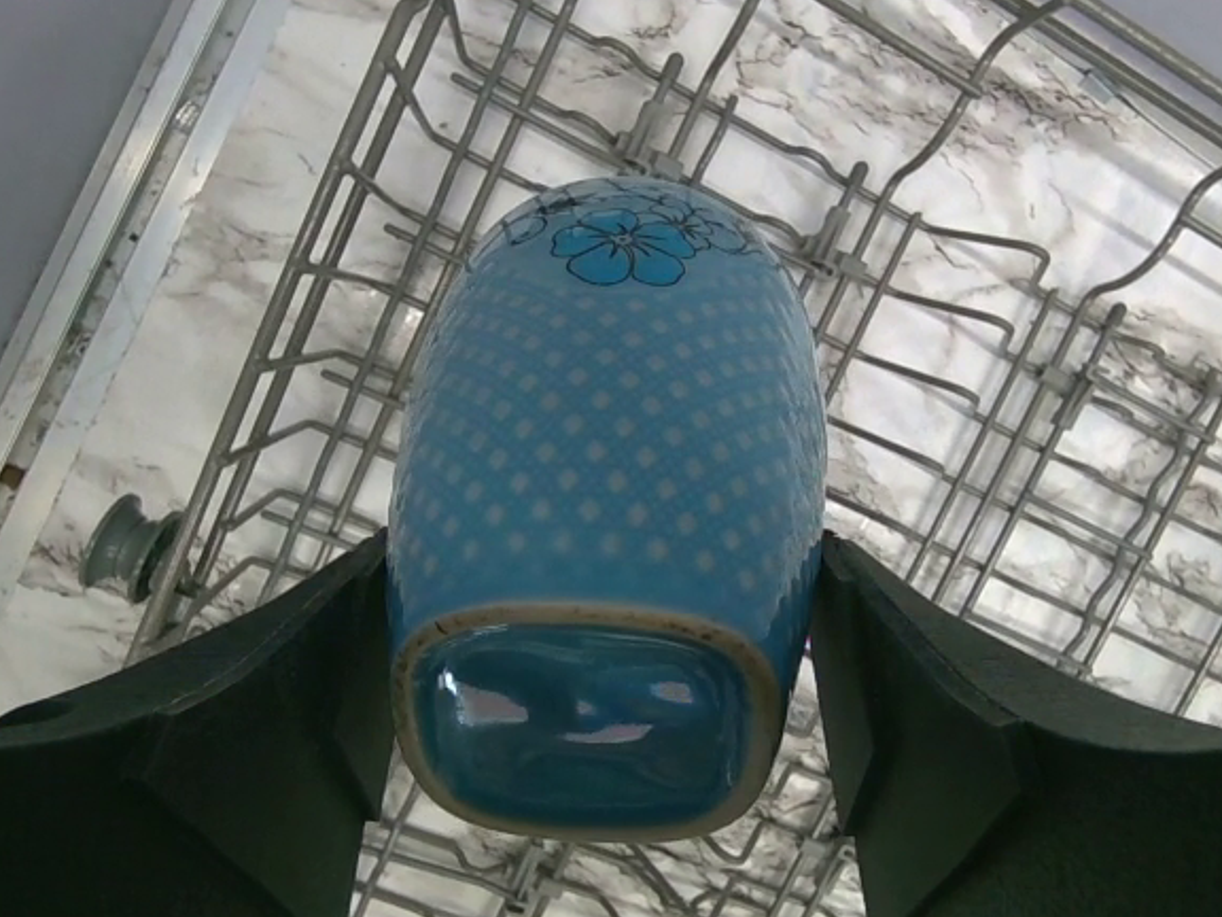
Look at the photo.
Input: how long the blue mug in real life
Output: About 4.5 inches.
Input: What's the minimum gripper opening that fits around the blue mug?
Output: About 2.5 inches.
